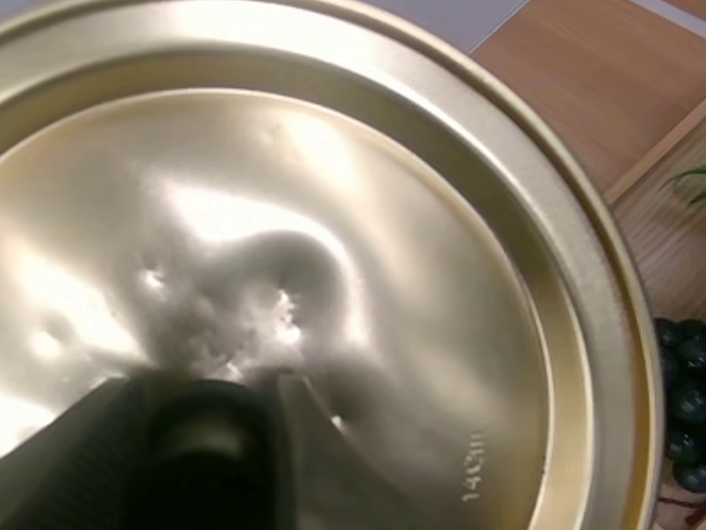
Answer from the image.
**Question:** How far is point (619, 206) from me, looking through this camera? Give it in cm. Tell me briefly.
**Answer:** Measured from the camera, point (619, 206) is 45.2 cm away.

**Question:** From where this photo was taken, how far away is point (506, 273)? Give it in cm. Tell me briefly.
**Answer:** The camera sees point (506, 273) at a depth of 16.4 cm.

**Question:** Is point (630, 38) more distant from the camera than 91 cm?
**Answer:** No.

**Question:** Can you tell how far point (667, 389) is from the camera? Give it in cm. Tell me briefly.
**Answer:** Point (667, 389) has a depth from the camera of 35.3 cm.

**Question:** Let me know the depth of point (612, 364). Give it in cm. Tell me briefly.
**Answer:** Along the camera's viewing axis, point (612, 364) is 16.1 cm out.

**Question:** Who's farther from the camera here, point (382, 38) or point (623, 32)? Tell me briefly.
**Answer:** When point (382, 38) and point (623, 32) are compared by camera distance, the farther is point (623, 32).

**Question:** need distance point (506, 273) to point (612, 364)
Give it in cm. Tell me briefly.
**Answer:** Taking depth into account, point (506, 273) and point (612, 364) are 3.1 cm apart.

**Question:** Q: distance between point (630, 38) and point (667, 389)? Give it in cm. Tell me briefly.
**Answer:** The Euclidean distance from point (630, 38) to point (667, 389) measures 27.7 cm.

